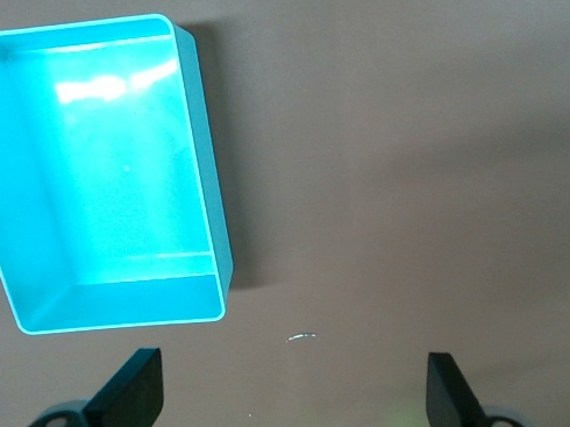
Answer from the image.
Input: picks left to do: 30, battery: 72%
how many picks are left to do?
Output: 30 picks
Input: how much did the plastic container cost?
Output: i can't tell its price from a photo.
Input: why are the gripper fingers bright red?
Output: they aren't red, the gripper fingers are black.
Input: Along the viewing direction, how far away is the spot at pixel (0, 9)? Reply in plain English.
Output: Close to 526 mm.
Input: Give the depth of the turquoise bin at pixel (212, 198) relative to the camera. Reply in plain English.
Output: I'd estimate 516 mm.
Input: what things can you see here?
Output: there's a bright blue bin on a grayish-brown surface, plus two black gripper fingers at the bottom edge.
